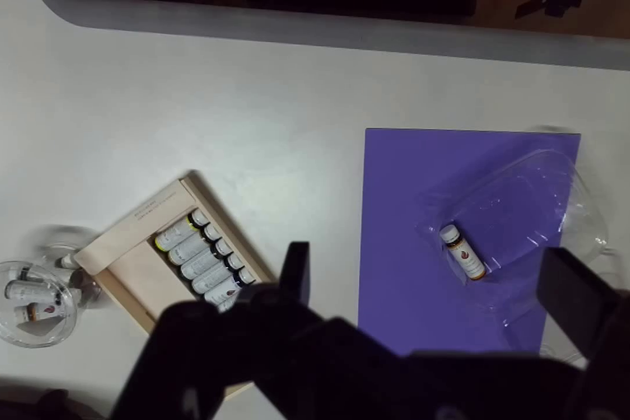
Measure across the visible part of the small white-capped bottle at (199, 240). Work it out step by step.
Real size ≈ 7.5 cm
Endpoints: (170, 261), (216, 230)
Size in pixels = √((216 − 170)² + (261 − 230)²) = 55 px
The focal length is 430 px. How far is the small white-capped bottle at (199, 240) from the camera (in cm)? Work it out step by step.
Distance = focal length × real size ÷ size in pixels = 430 × 7.5 ÷ 55 = 58.6 cm
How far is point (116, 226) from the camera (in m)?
0.535
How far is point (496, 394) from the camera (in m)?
0.085
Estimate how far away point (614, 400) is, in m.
0.073
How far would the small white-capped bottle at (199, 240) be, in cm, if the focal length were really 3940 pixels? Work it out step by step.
Distance = focal length × real size ÷ size in pixels = 3940 × 7.5 ÷ 55 = 537.3 cm
